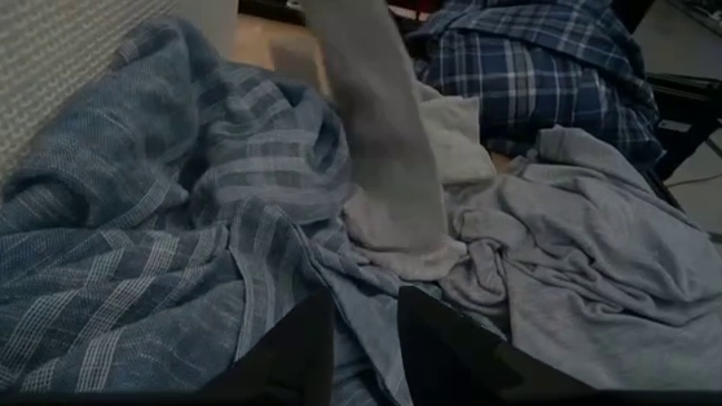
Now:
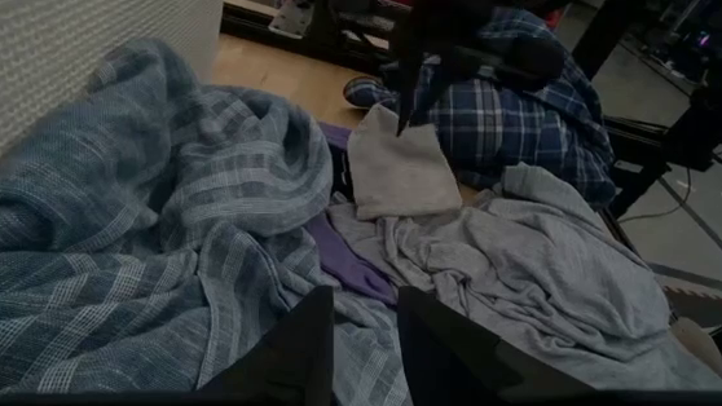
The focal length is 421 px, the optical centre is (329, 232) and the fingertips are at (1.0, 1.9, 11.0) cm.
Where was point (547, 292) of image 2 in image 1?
[591, 257]
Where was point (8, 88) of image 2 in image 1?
[35, 67]
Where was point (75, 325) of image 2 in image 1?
[115, 298]
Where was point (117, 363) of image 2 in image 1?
[157, 335]
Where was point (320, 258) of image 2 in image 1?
[348, 235]
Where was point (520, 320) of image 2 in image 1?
[562, 286]
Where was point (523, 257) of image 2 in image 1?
[563, 223]
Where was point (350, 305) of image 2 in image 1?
[382, 278]
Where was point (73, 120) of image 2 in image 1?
[99, 97]
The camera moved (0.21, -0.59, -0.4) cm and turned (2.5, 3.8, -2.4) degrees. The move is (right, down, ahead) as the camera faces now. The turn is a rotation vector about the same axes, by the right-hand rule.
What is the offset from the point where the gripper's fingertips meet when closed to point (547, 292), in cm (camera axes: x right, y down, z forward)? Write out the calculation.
In image 1: (591, 257)
Lens distortion: small
Corrected for the turn = (591, 257) rotated by (-2.5, -3.8, 2.4) degrees = (553, 284)
Disparity in y = 284 - 292 = -8 px, too small to triangulate
Depth by eye: about 27.5 cm
Right of the camera: about 14.4 cm
Down from the camera: about 4.0 cm
From the fingertips = (right, down, depth) - fingertips = (14.4, 4.0, 27.5) - (1.0, 1.9, 11.0) = (13.4, 2.1, 16.5) cm
Would the fingertips close on that exact spot? no
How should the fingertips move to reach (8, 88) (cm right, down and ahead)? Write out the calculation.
In image 1: (35, 67)
Lens distortion: small
Corrected for the turn = (35, 67) rotated by (-2.5, -3.8, 2.4) degrees = (4, 67)
Disparity in y = 67 - 88 = -21 px
Pixels from centre = 67 - 232 = -165 px
Depth = (focal length * move down - pixels from centre * move ahead) / disparity = (421 * (-0.59) - (-165) * (-0.4)) / (-21) = (-248.39 - 66) / (-21) = -314.39 / (-21) = 15.0 cm
Right of the camera: about -11.6 cm
Down from the camera: about -5.2 cm
From the fingertips = (right, down, depth) - fingertips = (-11.6, -5.2, 15.0) - (1.0, 1.9, 11.0) = (-12.6, -7.1, 4.0) cm
Would the fingertips close on that exact spot? no
